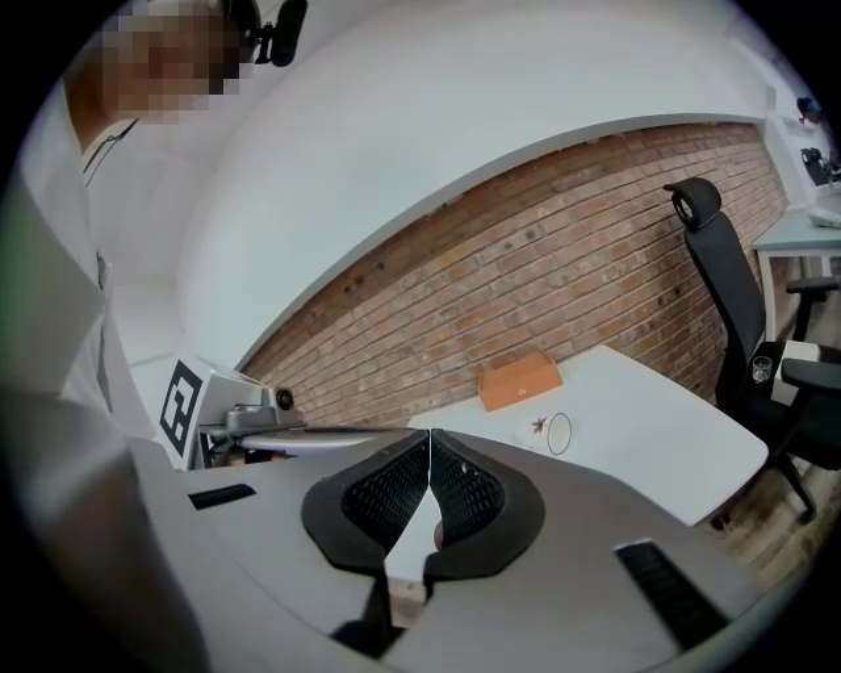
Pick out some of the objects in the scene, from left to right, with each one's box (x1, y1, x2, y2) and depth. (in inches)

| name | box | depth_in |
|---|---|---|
| orange box | [478, 351, 562, 411] | 20.7 |
| clear glass cup | [547, 413, 572, 455] | 12.1 |

